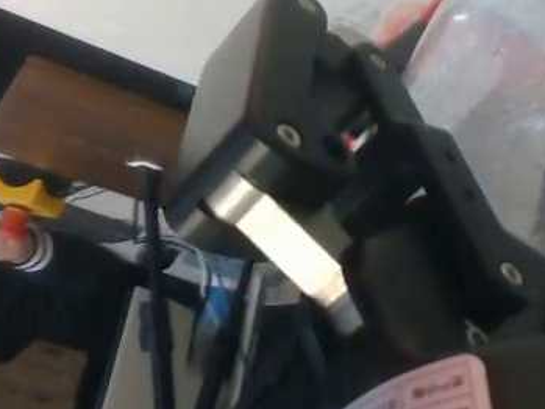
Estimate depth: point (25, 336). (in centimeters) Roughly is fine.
190
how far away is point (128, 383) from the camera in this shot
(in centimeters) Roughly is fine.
134
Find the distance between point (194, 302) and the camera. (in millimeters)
1621
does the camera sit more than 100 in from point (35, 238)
no
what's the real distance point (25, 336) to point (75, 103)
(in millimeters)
1074
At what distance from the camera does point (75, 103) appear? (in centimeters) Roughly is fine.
93
